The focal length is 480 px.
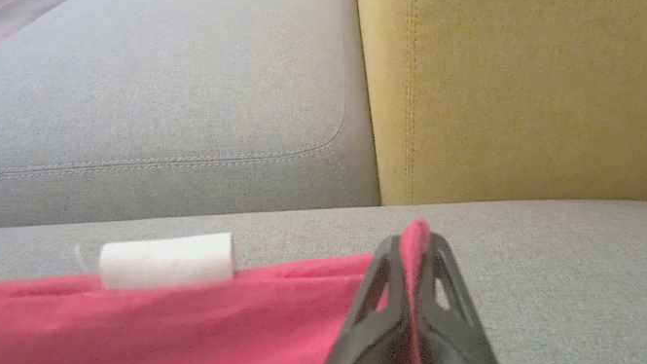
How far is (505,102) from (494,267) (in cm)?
16.5

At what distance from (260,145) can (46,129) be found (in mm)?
218

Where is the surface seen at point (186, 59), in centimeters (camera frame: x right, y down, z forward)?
(-16.6, -15.0, 63.8)

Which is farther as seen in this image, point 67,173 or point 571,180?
point 67,173

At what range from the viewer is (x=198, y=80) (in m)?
0.593

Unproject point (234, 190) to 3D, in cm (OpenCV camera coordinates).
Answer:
(-8.7, 0.9, 50.6)

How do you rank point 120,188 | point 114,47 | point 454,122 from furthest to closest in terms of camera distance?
point 114,47
point 120,188
point 454,122

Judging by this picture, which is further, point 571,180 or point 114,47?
point 114,47

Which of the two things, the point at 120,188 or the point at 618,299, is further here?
the point at 120,188

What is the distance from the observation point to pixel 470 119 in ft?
1.320

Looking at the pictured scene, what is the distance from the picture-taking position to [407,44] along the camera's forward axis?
0.391 meters

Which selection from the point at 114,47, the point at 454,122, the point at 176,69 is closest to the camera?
the point at 454,122

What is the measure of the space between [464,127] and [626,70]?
141 millimetres

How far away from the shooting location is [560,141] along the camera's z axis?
406mm

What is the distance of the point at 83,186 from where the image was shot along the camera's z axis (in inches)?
20.15

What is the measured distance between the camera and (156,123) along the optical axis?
53.4 centimetres

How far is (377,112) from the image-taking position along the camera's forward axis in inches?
19.99

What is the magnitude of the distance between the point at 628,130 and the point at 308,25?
0.519 metres

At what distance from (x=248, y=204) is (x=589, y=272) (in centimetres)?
33.5

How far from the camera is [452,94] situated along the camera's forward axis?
0.394 metres

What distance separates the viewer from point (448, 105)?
0.400 metres

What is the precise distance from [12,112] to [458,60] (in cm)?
47.3

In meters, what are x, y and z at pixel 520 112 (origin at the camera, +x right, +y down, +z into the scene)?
(0.167, -0.060, 0.392)
